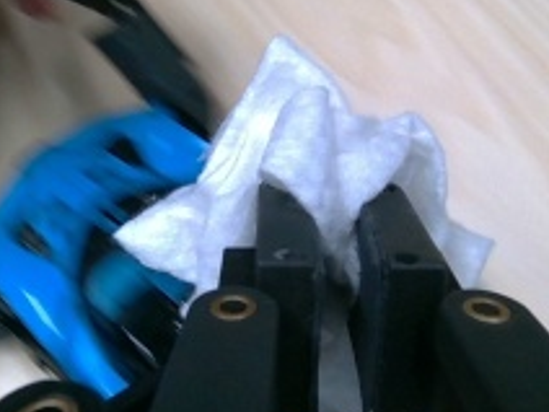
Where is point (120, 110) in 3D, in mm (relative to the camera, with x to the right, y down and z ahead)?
(-48, -30, 175)

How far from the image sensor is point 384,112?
17.2cm

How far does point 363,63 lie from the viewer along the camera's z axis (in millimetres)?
180

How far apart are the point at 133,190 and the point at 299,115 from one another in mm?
64

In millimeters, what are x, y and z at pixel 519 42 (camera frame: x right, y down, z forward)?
(80, -53, 181)

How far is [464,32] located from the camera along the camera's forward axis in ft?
0.60

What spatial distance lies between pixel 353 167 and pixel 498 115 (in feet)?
0.34

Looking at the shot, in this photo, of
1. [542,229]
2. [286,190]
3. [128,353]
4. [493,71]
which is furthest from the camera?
[493,71]

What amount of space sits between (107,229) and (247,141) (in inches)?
2.20

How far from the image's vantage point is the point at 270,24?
0.617 ft

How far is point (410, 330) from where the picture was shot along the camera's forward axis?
72 mm

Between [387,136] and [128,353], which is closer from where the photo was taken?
[387,136]

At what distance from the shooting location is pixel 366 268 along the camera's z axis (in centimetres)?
7.8

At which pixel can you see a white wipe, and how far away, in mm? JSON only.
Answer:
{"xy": [304, 148], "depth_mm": 84}

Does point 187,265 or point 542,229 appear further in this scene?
point 542,229

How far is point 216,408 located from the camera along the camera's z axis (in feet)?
0.17

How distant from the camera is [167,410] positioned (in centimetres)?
5.2

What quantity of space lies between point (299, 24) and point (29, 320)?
12.4cm
